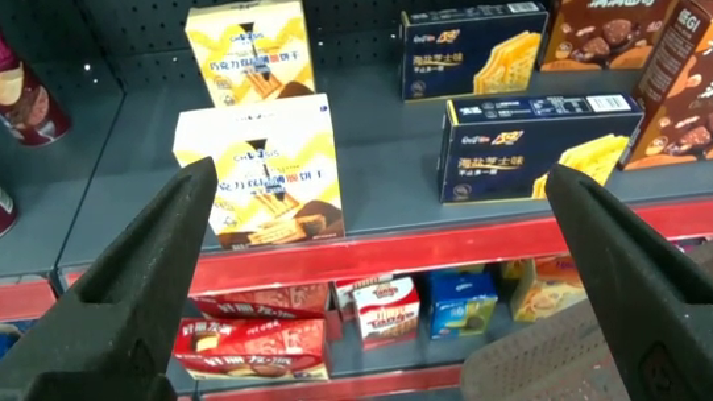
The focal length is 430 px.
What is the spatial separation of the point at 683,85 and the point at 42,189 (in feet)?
2.127

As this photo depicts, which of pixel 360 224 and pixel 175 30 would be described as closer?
pixel 360 224

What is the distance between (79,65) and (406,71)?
416 mm

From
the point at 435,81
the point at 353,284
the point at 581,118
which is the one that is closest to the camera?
the point at 581,118

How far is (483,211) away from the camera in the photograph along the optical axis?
42.5cm

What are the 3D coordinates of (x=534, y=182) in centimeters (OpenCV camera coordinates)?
(16.9, -1.7, 41.1)

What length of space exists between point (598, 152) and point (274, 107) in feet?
0.935

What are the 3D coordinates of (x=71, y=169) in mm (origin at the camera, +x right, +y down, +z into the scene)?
(-330, -36, 495)

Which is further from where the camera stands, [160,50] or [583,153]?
[160,50]

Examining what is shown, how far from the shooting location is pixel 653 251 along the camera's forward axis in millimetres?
90

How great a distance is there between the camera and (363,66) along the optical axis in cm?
58.5

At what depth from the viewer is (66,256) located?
16.63 inches

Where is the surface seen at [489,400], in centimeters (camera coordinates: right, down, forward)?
(11.5, 17.3, 38.0)

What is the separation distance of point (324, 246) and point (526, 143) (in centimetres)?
20.2

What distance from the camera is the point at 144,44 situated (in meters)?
0.532

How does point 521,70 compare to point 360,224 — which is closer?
point 360,224

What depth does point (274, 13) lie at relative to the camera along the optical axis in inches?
16.01

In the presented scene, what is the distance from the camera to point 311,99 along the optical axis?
1.066 ft

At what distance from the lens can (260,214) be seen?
361mm

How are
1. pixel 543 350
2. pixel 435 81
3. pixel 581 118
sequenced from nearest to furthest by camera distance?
1. pixel 581 118
2. pixel 543 350
3. pixel 435 81

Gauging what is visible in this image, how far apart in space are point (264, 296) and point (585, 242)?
2.127 ft

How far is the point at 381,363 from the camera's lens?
739mm

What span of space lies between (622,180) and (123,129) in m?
0.574
